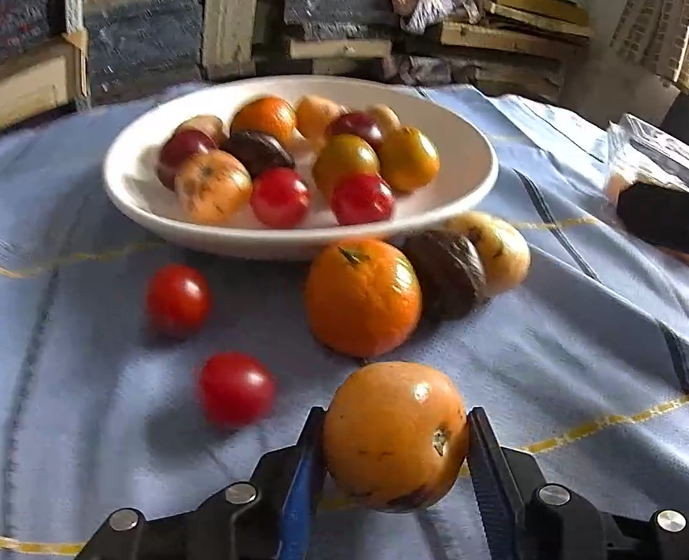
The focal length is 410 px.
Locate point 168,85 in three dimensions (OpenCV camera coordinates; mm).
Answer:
(-594, -643, 1131)

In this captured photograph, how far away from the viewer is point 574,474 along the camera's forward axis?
0.120m

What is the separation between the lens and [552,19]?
1.178 m

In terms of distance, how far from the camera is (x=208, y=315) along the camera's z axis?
0.564 ft

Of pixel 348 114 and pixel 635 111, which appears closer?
pixel 348 114

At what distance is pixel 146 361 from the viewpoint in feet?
0.499

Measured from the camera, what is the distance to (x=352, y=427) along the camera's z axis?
96mm

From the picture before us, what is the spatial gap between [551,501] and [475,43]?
1.467 metres

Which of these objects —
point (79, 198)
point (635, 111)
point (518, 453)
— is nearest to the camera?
point (518, 453)

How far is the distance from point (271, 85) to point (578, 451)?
35.5 centimetres

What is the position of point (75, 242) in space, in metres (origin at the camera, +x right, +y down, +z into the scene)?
(-0.168, -0.026, 0.210)

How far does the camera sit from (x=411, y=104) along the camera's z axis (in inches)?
12.53

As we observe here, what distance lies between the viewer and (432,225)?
0.176m

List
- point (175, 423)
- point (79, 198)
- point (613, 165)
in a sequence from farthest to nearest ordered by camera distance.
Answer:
1. point (613, 165)
2. point (79, 198)
3. point (175, 423)

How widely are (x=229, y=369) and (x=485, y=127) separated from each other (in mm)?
367

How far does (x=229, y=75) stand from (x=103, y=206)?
3.832ft

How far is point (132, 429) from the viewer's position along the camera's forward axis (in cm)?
12.9

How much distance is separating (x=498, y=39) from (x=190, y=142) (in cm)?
138.4

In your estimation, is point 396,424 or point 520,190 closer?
point 396,424

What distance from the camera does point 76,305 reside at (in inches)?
6.82

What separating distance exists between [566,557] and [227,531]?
6.0 centimetres

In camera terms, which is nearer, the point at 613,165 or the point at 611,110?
the point at 613,165

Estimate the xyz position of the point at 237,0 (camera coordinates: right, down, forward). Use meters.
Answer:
(-0.372, -0.890, 1.033)
